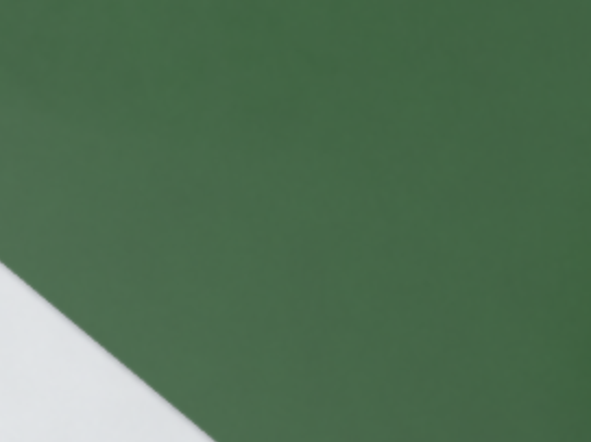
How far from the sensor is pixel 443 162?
0.982 ft

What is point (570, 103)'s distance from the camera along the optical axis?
26.9 centimetres

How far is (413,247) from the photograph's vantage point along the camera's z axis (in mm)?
321

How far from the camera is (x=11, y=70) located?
0.380 metres
